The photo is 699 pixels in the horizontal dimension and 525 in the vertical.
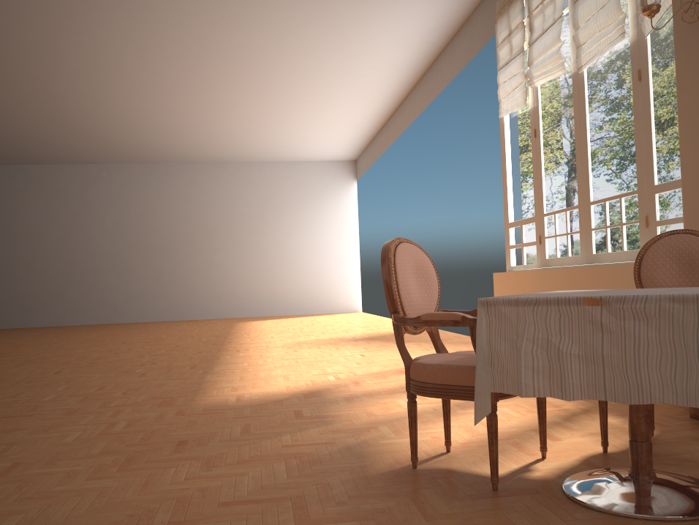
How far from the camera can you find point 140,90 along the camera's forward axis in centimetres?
1048

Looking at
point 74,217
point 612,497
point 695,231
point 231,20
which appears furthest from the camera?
point 74,217

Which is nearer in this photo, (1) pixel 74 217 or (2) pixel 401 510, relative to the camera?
(2) pixel 401 510

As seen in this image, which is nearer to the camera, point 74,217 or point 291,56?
point 291,56

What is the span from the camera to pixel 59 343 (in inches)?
401

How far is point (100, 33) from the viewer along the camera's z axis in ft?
26.7

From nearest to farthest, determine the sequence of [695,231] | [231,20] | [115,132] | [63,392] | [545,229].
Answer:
[695,231] → [63,392] → [545,229] → [231,20] → [115,132]

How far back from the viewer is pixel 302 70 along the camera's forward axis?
388 inches

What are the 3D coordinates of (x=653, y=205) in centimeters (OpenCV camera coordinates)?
(203, -38, 434)

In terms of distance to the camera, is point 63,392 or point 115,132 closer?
point 63,392

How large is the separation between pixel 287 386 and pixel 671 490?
3.12 meters

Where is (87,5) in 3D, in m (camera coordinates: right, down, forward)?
(-2.96, -2.90, 7.33)

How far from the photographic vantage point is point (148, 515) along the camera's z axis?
214cm

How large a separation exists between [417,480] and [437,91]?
7939mm

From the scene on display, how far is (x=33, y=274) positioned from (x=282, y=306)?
616cm

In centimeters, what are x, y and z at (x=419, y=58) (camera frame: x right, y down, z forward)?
(102, -298, 952)

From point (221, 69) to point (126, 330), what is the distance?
19.4 ft

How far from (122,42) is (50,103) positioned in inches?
130

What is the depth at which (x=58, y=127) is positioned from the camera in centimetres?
1253

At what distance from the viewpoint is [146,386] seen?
5114 mm

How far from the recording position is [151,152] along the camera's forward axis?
15.2m

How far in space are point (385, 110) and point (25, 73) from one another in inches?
240

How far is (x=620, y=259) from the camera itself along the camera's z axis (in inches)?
187
